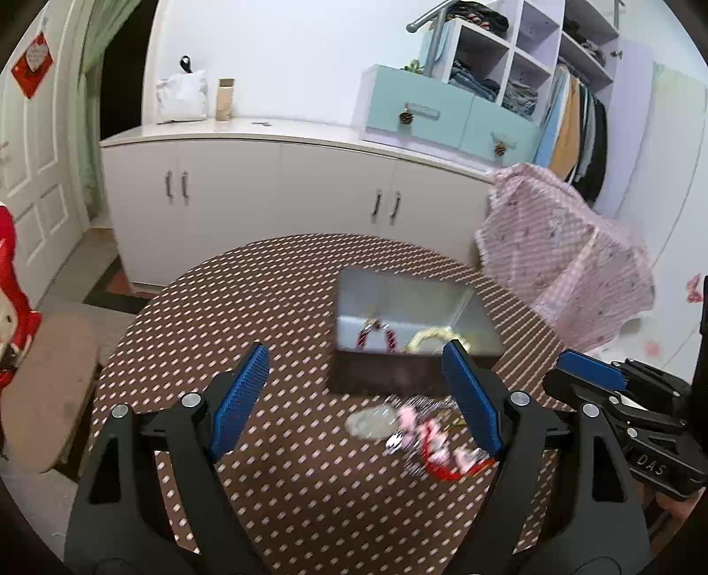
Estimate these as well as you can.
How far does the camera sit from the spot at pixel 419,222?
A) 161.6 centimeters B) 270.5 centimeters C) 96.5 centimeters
C
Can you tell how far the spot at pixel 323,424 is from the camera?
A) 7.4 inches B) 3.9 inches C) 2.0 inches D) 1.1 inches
A
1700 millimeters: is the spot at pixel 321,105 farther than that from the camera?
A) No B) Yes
A
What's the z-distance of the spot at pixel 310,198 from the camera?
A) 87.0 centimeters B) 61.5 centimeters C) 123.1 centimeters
A
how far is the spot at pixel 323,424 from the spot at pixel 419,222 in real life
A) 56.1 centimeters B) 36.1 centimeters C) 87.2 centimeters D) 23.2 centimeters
C
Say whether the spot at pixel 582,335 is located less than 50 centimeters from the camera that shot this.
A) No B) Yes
A
